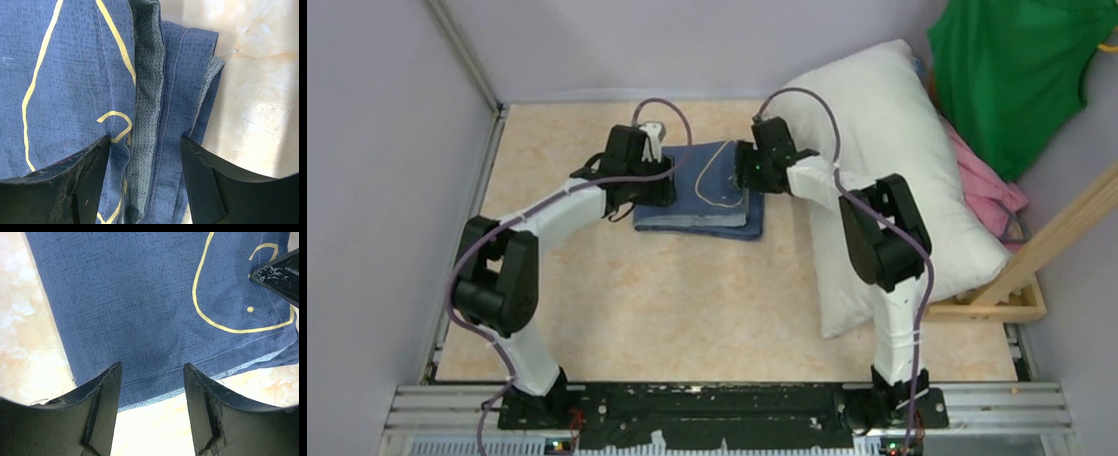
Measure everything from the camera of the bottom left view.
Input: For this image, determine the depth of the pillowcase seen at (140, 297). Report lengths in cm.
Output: 18.5 cm
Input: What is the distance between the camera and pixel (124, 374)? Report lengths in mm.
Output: 202 mm
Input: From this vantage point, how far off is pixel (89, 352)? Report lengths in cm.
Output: 19.2 cm
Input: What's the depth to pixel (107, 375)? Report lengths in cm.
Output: 11.5 cm
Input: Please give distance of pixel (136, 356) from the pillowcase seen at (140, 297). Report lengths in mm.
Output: 62 mm
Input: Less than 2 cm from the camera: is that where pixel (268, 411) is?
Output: No
